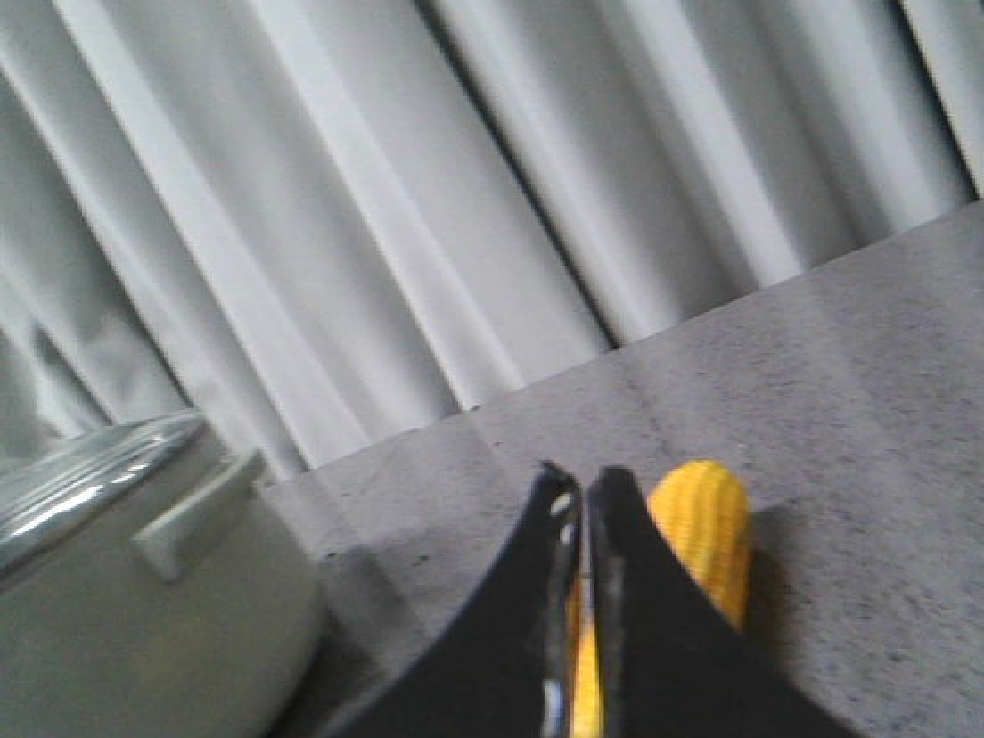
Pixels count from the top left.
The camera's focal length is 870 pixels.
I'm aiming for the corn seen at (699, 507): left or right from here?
Right

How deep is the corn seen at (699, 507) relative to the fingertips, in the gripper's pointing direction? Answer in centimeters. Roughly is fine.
18 cm

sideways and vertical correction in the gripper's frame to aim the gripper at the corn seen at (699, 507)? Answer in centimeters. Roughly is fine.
Right 5 cm, down 12 cm

